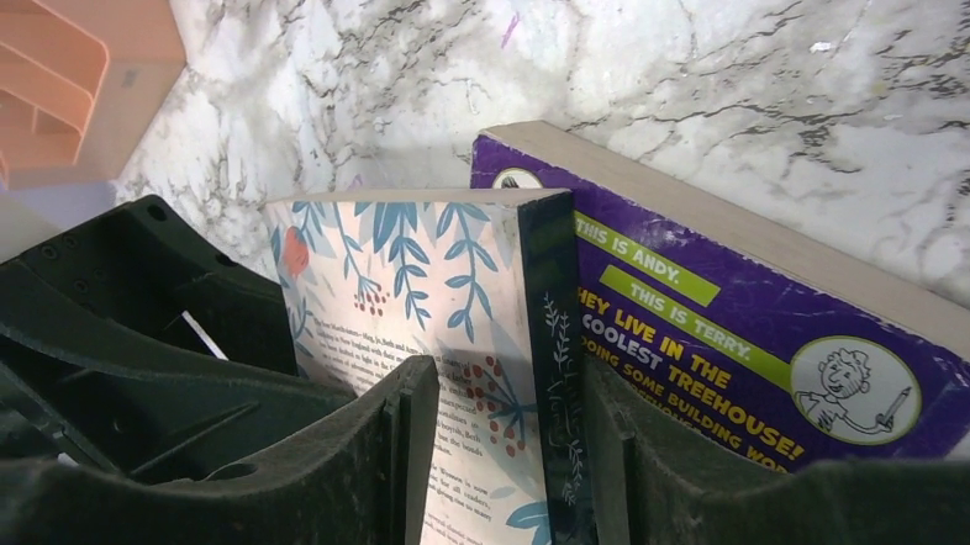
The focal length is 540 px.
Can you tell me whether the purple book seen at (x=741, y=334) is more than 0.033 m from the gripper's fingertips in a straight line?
yes

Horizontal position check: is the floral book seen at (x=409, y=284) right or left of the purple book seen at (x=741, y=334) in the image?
left

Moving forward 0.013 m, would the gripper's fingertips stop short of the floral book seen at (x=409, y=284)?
yes

